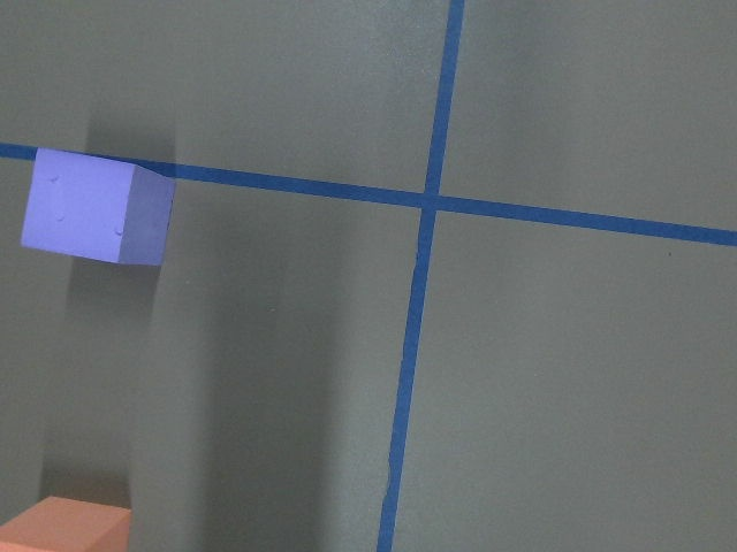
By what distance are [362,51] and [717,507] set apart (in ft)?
1.304

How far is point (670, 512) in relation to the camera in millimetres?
360

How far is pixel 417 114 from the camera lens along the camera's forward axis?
369 mm

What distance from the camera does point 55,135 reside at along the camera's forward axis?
37.8 centimetres

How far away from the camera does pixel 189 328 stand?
0.373 meters

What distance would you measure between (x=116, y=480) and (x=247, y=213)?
21.0 cm

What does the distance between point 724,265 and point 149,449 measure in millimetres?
418

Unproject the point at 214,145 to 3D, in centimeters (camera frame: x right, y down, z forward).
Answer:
(-10.8, -9.1, 37.4)

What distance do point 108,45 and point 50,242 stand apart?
156 mm

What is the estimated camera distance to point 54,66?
0.379 meters

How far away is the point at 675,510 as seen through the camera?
1.181ft

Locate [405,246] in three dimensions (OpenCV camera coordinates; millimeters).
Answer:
(26, -19, 368)

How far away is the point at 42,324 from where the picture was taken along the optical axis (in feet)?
1.237

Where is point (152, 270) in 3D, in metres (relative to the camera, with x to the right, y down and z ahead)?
(-0.152, -0.002, 0.375)

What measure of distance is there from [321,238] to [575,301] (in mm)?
180

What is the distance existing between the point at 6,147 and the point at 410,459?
1.190ft

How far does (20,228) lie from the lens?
0.378 meters

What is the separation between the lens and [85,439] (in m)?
0.375
